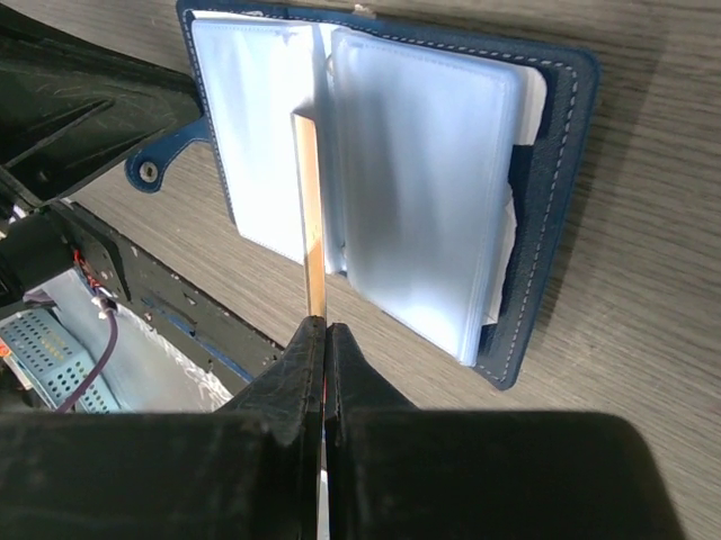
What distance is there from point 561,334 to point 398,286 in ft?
0.178

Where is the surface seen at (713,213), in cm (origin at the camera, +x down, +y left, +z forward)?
(-1.3, -7.9, 11.3)

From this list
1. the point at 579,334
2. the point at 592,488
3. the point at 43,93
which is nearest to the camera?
the point at 592,488

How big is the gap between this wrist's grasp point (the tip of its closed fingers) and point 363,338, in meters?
0.087

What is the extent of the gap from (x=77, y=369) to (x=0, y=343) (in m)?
0.162

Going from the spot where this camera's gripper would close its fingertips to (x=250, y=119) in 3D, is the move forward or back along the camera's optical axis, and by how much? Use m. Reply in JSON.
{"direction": "forward", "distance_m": 0.036}

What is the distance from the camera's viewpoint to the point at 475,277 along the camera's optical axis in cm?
14.0

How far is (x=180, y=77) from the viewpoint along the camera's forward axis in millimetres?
203

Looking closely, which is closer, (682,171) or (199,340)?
(682,171)

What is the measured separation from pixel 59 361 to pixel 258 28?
0.790 m

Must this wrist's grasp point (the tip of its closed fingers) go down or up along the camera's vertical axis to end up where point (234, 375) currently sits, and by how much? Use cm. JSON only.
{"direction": "down", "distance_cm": 6.3}

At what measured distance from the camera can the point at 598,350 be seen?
15.2cm

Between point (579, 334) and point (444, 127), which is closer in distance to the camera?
point (444, 127)

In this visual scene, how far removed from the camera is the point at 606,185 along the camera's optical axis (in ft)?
0.408

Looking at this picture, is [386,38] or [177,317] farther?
[177,317]

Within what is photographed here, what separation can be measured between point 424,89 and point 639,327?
89mm

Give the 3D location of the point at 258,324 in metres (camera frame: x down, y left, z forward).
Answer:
(0.034, 0.064, 0.303)

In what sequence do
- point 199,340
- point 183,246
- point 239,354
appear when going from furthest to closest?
point 199,340 > point 239,354 > point 183,246

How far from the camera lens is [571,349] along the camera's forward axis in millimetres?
158

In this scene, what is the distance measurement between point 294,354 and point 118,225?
32.7cm

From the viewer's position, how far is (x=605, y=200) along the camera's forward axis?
0.416ft

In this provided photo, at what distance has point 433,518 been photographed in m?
0.030

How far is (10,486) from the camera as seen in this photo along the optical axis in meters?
0.030

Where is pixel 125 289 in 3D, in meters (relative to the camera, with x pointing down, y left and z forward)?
(0.018, 0.214, 0.431)

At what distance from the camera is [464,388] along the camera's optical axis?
20.4 centimetres

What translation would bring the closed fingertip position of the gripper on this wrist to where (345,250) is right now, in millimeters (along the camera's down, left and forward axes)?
(-25, -5, 40)

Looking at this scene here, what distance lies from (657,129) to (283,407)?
0.100m
